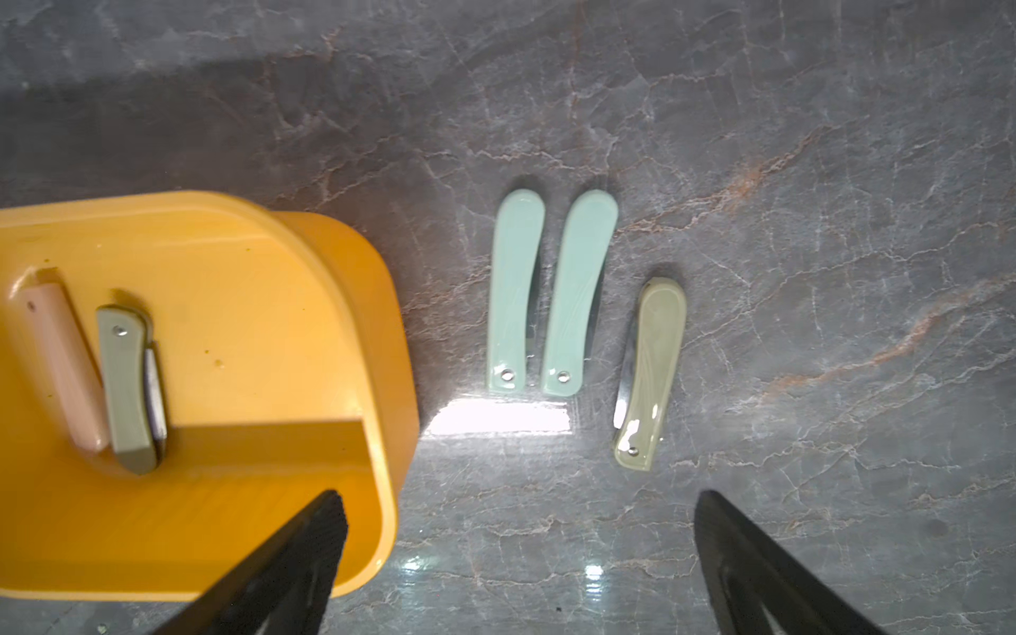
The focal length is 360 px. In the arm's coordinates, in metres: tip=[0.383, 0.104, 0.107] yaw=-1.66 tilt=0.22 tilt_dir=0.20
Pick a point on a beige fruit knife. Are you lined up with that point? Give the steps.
Beige fruit knife: at (658, 327)
Going straight down, the gripper lands at: (528, 364)
Error right in the image ≈ 0.062 m
Error up in the image ≈ 0.022 m
Image right, in the arm's axes = (cos(yaw), sin(yaw)) = (cos(-1.66), sin(-1.66)) = (-0.089, -0.996)
Image up, in the arm's axes = (-sin(yaw), cos(yaw)) = (0.996, -0.089)
Move = error right * image right + error up * image up = 0.062 * (-0.089, -0.996) + 0.022 * (0.996, -0.089) = (0.016, -0.064) m
New position = tip + move = (0.383, 0.104) + (0.016, -0.064) = (0.399, 0.040) m
Distance to move = sqrt(0.016^2 + (-0.064)^2) = 0.066 m
Lined up (within 0.02 m)? 0.066 >= 0.02, so no
